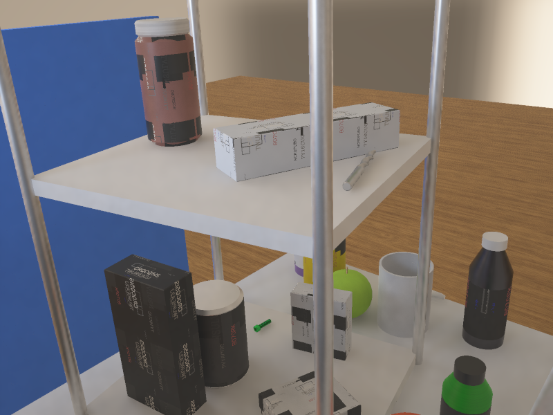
Say the depth of the spot at pixel column 325, row 411.
A) 32.3 in
B) 16.2 in
B) 16.2 in
Say the depth of the mug near column 399, row 293.
A) 61.4 in
B) 28.4 in
C) 13.1 in
D) 6.1 in
B) 28.4 in
Say the depth of the bottle near column 488, row 294.
A) 13.6 in
B) 26.9 in
B) 26.9 in
Say the depth of the box near column 157, row 334.
A) 22.0 in
B) 12.2 in
C) 39.7 in
A) 22.0 in
Say the depth of the spot at pixel column 155, row 66.
A) 36.8 in
B) 21.7 in
B) 21.7 in
Say the depth of the spot at pixel column 287, row 386.
A) 13.6 in
B) 23.7 in
C) 4.5 in
D) 7.8 in
B) 23.7 in
Give me the direct distance from the box near column 157, row 334 to the bottle near column 488, row 294.
A) 7.6 in
B) 16.2 in
B) 16.2 in
